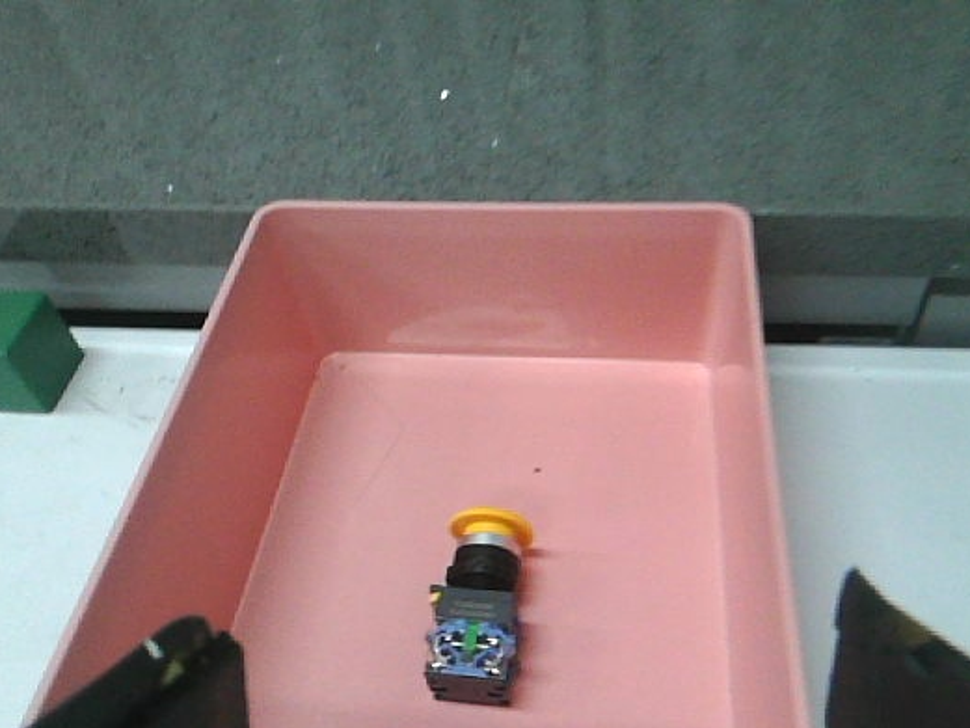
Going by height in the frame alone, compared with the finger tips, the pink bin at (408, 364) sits higher.
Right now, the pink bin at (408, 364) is 40.9 centimetres from the gripper tips.
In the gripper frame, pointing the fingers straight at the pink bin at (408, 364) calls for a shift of 6.4 centimetres left and 7.8 centimetres down.
